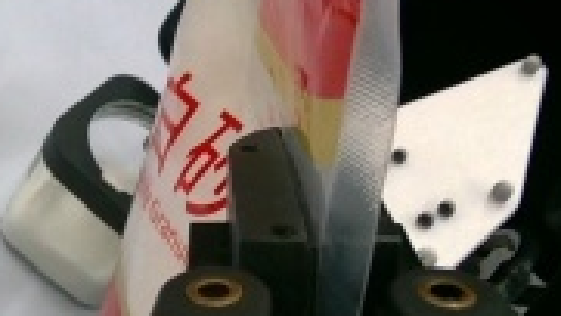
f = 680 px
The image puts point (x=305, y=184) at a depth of 9.7 centimetres.
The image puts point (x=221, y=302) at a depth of 7.3 centimetres.
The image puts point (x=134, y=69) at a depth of 45.4 centimetres.
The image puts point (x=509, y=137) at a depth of 20.1 centimetres.
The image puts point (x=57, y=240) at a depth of 30.4 centimetres.
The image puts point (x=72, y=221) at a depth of 29.3 centimetres.
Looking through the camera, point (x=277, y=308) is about 8.3 centimetres away.
